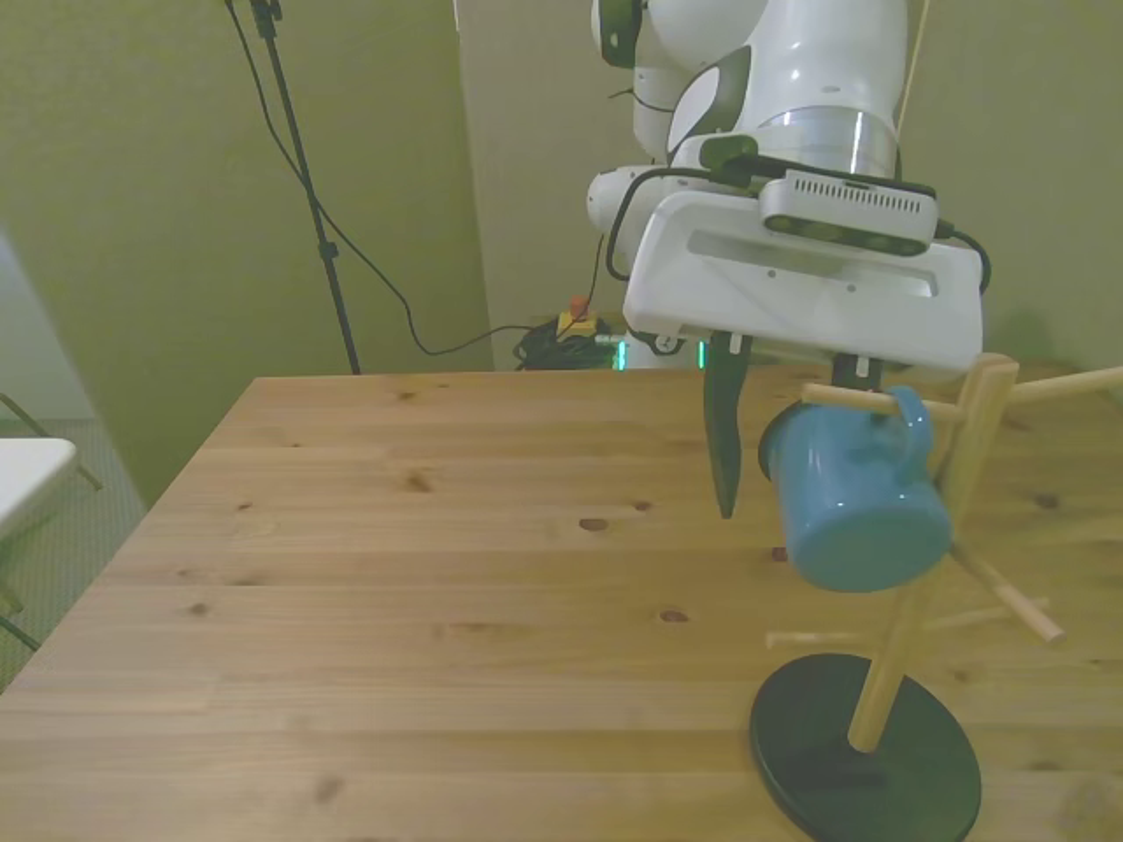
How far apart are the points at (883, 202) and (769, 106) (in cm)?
8.9
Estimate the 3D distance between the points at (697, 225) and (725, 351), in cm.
7.5
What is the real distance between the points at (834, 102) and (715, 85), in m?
0.11
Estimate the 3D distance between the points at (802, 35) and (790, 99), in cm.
4.1
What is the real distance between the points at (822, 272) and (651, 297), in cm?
9.6
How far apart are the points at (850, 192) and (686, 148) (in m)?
0.09
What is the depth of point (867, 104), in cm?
38.2
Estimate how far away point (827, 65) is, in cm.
39.3
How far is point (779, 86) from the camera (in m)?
0.41
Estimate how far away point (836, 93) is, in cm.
38.4
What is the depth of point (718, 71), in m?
0.47
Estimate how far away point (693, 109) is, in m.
0.49
